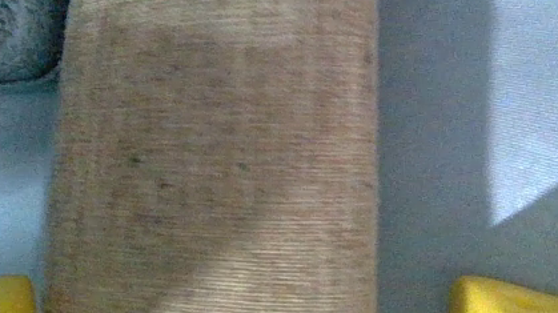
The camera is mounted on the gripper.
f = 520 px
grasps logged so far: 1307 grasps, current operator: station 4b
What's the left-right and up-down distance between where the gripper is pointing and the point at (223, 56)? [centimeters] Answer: 0.3 centimeters left and 4.4 centimeters up
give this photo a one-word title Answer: ridges
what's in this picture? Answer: it's a close-up of a tan, finely ribbed object on a greyish surface, with yellow gripper tips at the bottom corners and part of something dark at the top left.
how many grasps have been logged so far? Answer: 1307 grasps have been logged so far.
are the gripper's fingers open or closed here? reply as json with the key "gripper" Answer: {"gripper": "open"}
